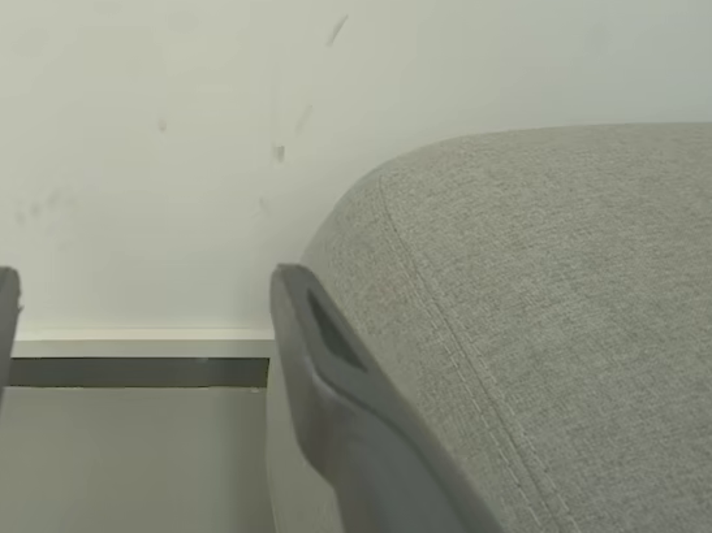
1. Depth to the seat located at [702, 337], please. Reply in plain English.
Its depth is about 0.203 meters.
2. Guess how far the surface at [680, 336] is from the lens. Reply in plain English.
0.205 meters, roughly.
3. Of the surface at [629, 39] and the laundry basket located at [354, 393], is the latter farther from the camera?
I'd need a view that shows the laundry basket, and this one doesn't.
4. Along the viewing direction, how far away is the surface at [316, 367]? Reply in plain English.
The depth is 0.091 meters.
